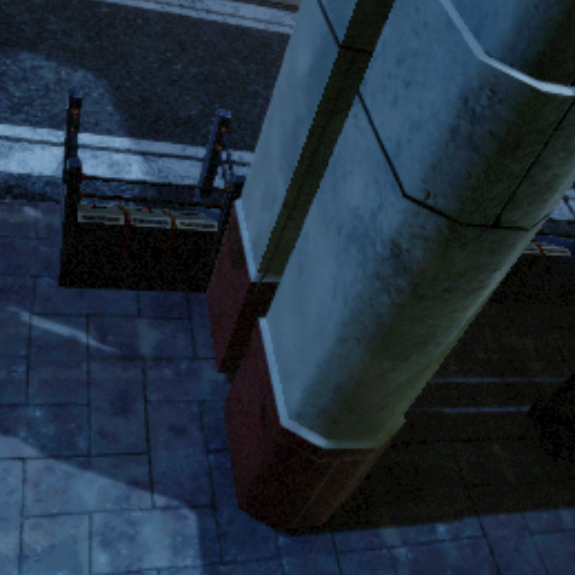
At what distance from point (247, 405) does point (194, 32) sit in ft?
20.1

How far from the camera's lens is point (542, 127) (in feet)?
8.42

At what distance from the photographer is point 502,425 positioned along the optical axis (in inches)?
246

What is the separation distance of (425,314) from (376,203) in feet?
1.92

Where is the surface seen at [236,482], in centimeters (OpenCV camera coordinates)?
(-35, 136, 499)

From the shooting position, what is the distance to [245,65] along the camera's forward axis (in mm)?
9071

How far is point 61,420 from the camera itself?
5123 mm

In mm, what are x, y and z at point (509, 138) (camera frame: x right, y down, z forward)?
(821, -548, 2590)

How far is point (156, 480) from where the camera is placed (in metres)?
5.02

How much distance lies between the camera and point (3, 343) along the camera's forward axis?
5.42 metres

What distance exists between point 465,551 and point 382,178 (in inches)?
135

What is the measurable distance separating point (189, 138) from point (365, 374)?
479 centimetres

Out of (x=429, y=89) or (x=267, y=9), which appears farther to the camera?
(x=267, y=9)

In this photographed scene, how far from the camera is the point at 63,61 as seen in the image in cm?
802

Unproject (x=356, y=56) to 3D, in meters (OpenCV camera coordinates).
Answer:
(0.36, -1.21, 3.69)

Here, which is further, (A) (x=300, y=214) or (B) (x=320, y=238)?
(A) (x=300, y=214)

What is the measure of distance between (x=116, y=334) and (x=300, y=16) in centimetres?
290

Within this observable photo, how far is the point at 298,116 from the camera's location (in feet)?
13.7

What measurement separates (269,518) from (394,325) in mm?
2109

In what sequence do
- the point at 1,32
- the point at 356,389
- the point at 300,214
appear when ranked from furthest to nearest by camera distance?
the point at 1,32, the point at 300,214, the point at 356,389

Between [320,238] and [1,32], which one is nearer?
[320,238]

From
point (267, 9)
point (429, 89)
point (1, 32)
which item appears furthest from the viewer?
point (267, 9)

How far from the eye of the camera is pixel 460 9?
2662mm
